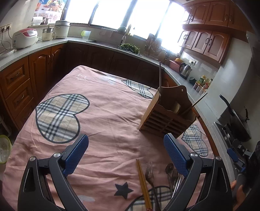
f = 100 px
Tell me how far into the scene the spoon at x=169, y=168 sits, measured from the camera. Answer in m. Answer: Maybe 0.232 meters.
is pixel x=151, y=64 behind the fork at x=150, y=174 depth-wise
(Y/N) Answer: Y
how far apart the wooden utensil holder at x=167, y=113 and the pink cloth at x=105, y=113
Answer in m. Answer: Just about 0.195 meters.
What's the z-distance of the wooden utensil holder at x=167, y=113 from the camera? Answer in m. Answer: Somewhere near 0.269 meters.
